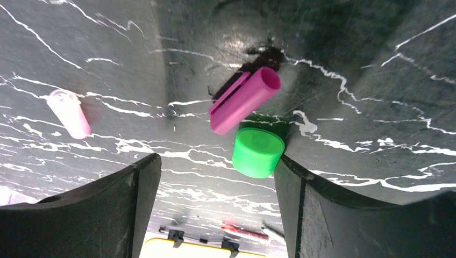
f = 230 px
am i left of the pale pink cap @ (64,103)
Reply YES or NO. NO
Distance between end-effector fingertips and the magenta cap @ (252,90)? about 72 mm
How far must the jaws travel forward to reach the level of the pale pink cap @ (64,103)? about 11 mm
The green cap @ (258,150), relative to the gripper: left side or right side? right
